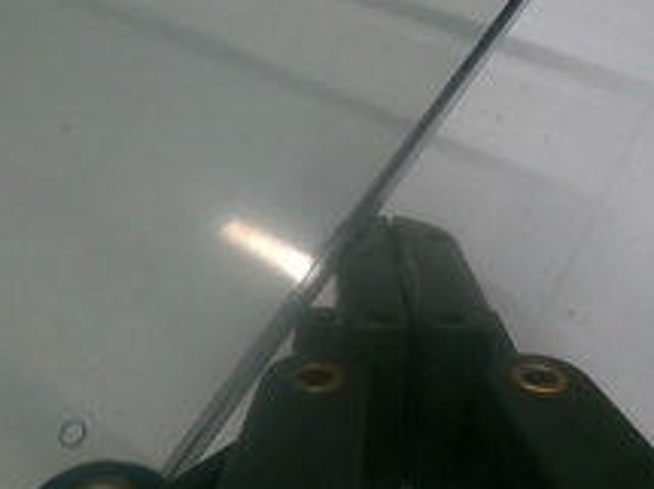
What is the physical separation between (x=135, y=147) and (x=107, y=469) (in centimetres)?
10.4

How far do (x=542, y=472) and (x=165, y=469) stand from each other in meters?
0.062

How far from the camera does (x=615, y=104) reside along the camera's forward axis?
0.143 meters

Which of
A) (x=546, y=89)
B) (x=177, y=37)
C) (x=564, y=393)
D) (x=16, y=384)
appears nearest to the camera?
(x=564, y=393)

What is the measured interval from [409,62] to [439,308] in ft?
0.310

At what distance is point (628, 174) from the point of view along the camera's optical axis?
0.436 feet

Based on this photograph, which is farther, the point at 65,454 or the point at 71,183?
the point at 71,183

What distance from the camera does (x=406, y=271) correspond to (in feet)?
0.294

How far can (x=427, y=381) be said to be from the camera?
76 millimetres

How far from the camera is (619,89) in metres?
0.146

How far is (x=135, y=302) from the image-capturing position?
12.9 centimetres

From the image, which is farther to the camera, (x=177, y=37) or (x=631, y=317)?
(x=177, y=37)

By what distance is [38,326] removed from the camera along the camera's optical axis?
0.129 meters

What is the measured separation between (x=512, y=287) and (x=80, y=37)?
0.131 meters

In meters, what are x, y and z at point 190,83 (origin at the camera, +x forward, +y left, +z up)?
(0.162, 0.033, 0.039)

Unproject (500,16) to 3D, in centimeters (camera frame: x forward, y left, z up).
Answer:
(16.3, -4.3, 5.6)

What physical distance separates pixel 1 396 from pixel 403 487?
0.262ft

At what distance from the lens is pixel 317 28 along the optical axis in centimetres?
16.8

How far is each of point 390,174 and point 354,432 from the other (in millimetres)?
84

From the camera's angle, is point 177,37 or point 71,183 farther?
point 177,37

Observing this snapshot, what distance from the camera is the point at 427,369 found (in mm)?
76

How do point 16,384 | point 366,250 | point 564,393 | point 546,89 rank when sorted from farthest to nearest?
point 546,89
point 16,384
point 366,250
point 564,393

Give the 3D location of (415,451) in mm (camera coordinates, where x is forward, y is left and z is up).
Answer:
(78, -10, -25)
